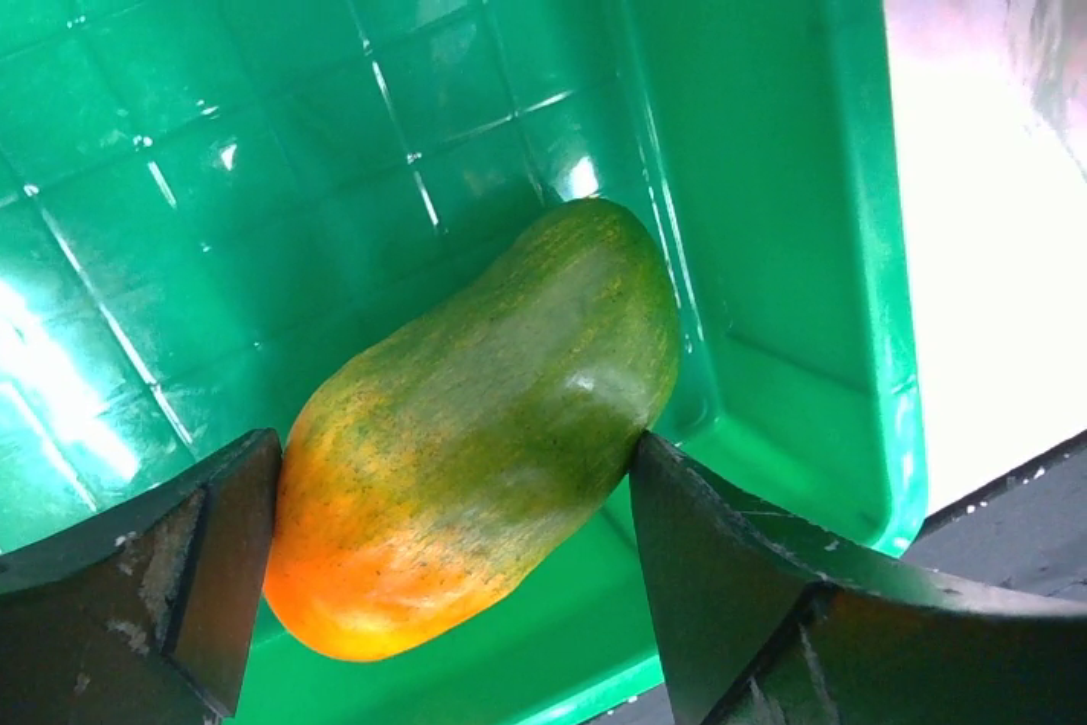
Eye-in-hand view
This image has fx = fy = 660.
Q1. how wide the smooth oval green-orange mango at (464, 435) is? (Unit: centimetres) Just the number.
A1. 5

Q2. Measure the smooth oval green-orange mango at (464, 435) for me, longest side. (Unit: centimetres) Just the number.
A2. 10

